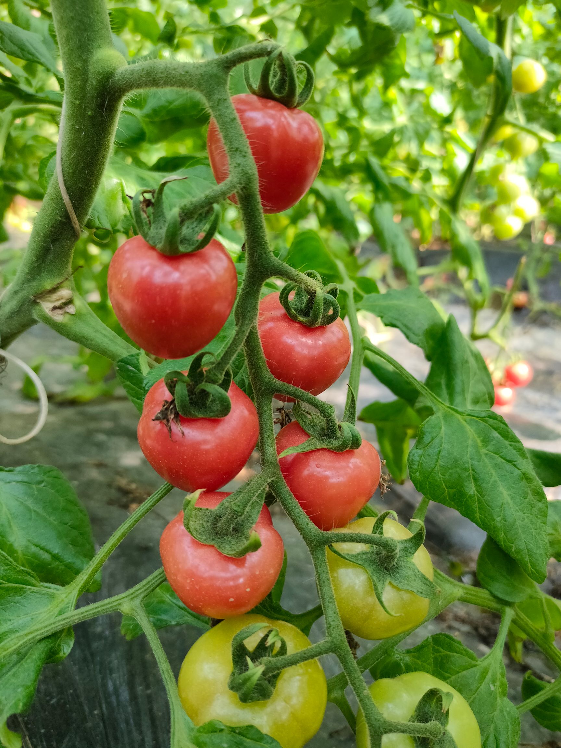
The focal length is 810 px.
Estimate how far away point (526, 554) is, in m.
0.268
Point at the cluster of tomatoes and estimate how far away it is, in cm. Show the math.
Pixel: (505, 175)
Edges: (503, 239), (529, 60)
Span in the image = sqrt((529 - 503)^2 + (239 - 60)^2) = 181 px
True span: about 14.2 cm
Depth = focal length * true span / span in the image = 810 * 14.2 / 181 = 63.5 cm
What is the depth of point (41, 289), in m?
0.295
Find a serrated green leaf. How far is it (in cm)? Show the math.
Pixel: (485, 481)
Edges: (429, 417), (547, 558)
Span in the image = sqrt((547 - 429)^2 + (558 - 417)^2) = 184 px
True span: about 6.3 cm
Depth = focal length * true span / span in the image = 810 * 6.3 / 184 = 27.7 cm
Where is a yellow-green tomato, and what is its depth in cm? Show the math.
Pixel: (363, 593)
Edges: (355, 521), (390, 635)
Span in the image = sqrt((390 - 355)^2 + (635 - 521)^2) = 119 px
True span: about 3.7 cm
Depth = focal length * true span / span in the image = 810 * 3.7 / 119 = 25.2 cm
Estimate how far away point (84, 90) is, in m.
0.237
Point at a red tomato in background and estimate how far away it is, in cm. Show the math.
Pixel: (171, 296)
Edges: (108, 289), (232, 304)
Span in the image = sqrt((232 - 108)^2 + (304 - 289)^2) = 125 px
True span: about 3.1 cm
Depth = focal length * true span / span in the image = 810 * 3.1 / 125 = 20.1 cm
